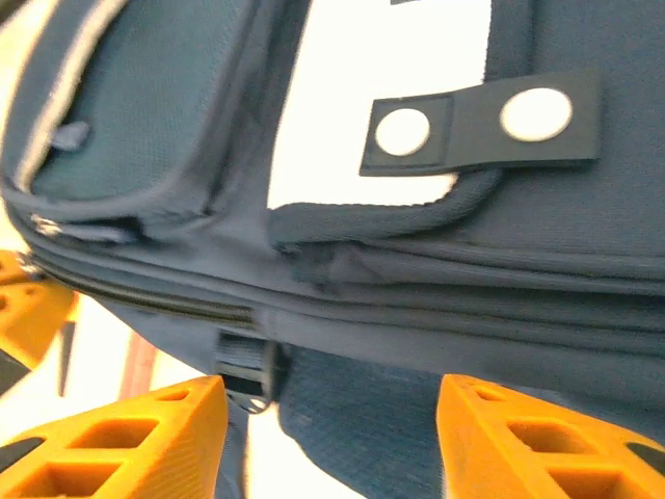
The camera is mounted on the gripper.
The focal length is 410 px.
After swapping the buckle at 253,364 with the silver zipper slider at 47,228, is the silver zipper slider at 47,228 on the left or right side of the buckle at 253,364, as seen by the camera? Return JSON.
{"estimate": "right"}

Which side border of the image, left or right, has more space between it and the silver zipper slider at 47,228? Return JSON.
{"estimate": "right"}

